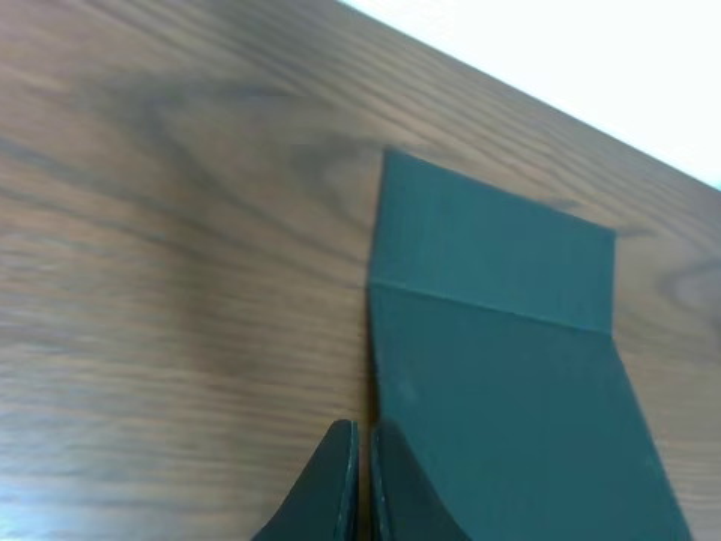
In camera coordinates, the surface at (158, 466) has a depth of 21.0 cm.
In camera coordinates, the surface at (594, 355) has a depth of 32.8 cm.
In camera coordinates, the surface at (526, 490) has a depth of 23.9 cm.
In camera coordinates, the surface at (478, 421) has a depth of 24.9 cm.
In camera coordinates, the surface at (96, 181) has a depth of 21.1 cm.
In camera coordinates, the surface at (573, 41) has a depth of 30.2 cm.
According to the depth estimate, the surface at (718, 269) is 43.3 cm from the camera.
